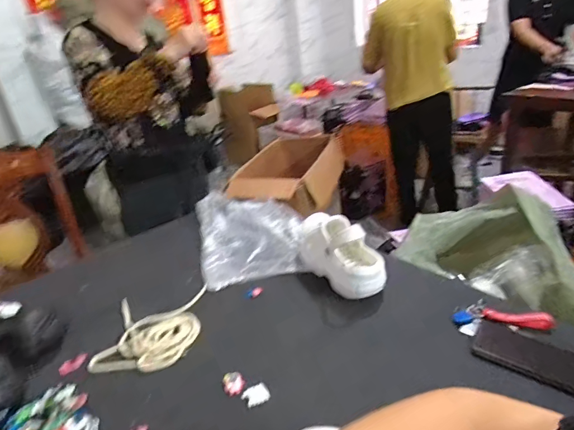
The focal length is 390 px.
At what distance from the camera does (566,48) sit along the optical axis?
2.060m

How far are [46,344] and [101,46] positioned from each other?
81.9cm

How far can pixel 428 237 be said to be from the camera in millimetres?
895

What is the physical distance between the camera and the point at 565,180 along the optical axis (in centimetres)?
194.7

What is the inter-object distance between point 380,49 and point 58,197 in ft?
5.487

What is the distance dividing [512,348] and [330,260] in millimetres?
328

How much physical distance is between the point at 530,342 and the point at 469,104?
203.2cm

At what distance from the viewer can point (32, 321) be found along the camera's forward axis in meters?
0.691

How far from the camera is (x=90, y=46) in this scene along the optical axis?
117.4 cm

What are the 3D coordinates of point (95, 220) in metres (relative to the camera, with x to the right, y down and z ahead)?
(-1.251, 0.035, 2.666)

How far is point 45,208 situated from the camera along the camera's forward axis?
1.454m

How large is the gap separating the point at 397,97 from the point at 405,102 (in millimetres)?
53

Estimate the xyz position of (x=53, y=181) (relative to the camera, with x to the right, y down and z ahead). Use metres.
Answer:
(-0.812, -0.119, 1.432)

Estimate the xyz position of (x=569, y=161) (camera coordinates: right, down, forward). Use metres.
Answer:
(1.561, -0.294, 2.050)

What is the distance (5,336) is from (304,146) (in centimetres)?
172.1

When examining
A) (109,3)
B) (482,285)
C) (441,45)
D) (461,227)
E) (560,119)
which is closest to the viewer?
(482,285)

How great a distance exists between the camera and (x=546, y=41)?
210.5 centimetres

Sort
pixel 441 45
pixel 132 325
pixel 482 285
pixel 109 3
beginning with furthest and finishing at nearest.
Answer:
pixel 441 45
pixel 109 3
pixel 482 285
pixel 132 325

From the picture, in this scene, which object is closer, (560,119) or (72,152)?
(560,119)

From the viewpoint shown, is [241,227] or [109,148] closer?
[241,227]

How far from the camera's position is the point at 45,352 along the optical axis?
68.2 cm

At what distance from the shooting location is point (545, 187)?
140.4cm

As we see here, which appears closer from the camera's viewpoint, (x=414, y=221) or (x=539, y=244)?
(x=539, y=244)
